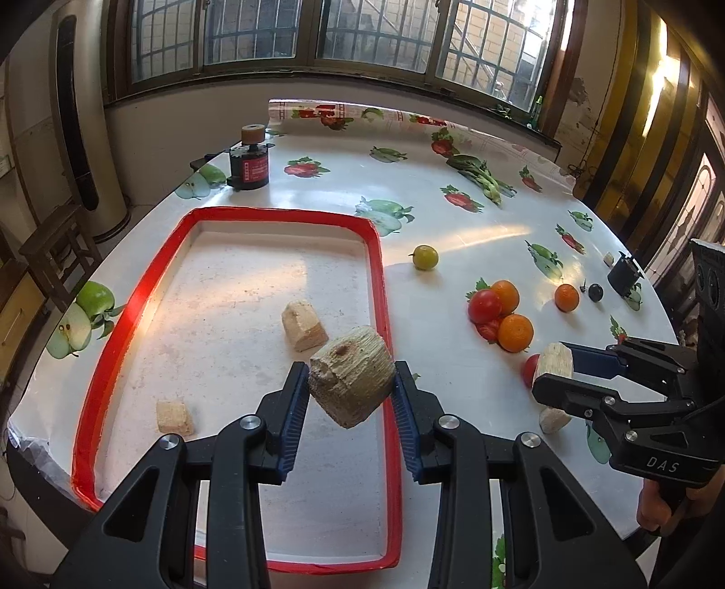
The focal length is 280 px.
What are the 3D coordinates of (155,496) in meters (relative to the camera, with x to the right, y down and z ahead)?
(-0.048, 0.049, 0.043)

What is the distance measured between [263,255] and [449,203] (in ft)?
0.996

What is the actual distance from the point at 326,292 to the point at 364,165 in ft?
1.060

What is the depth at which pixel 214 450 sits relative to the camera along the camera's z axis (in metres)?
0.064

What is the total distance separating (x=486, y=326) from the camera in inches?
9.69

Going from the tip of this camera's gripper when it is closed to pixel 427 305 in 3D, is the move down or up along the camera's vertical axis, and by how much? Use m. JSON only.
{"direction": "up", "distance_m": 0.027}

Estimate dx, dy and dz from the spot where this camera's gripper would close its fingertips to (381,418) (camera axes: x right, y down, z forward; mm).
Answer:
(23, 49, 48)

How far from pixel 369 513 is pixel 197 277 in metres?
0.243

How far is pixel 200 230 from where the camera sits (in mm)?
285

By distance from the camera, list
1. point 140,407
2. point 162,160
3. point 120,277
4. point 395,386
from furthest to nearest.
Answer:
point 162,160 > point 120,277 > point 140,407 > point 395,386

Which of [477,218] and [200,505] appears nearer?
[200,505]

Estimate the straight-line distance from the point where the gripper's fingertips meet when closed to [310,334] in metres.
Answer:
0.066

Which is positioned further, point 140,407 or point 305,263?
point 305,263

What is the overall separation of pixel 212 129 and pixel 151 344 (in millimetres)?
1542

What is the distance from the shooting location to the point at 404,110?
1.106 meters

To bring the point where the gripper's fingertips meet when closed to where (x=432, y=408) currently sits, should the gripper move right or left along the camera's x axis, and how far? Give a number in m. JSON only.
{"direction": "right", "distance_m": 0.029}

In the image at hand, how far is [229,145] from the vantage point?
1.298 m

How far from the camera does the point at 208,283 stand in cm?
23.7

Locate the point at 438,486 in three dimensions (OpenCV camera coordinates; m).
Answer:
(0.061, 0.128, 0.149)

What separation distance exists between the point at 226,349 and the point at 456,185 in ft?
1.562

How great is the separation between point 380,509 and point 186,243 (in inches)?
11.77

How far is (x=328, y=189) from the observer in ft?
1.261

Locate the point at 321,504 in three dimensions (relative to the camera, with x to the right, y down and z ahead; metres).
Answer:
(-0.016, 0.126, 0.135)

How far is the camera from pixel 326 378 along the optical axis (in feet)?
0.332

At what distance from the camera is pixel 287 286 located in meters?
0.248

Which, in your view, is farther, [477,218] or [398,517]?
[477,218]

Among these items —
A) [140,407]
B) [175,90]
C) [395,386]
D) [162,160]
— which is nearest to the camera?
[395,386]
